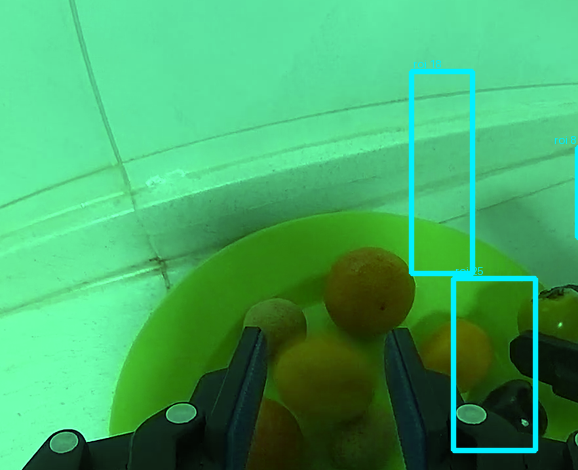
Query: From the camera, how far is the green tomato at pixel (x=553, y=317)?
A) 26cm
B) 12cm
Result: B
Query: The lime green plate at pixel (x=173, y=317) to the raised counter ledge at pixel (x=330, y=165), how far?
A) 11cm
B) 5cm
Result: A
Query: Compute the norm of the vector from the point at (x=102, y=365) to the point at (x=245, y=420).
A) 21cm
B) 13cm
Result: B
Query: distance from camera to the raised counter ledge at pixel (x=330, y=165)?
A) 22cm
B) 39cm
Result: A
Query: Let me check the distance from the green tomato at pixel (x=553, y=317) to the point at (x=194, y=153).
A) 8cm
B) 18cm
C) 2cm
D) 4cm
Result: B
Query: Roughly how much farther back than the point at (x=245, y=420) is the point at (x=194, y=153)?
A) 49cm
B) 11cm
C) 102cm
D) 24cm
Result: B
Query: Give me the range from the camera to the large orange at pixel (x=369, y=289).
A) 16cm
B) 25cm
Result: A
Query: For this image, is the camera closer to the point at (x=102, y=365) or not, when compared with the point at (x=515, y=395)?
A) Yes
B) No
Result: B
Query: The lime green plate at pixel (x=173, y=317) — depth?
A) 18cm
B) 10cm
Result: A
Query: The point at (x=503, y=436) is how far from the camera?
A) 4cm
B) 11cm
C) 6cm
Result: C
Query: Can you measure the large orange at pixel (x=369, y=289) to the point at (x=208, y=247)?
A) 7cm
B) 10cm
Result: B
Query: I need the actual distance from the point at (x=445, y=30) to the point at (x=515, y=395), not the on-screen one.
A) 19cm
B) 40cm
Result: A
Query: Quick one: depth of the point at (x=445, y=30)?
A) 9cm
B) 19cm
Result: B
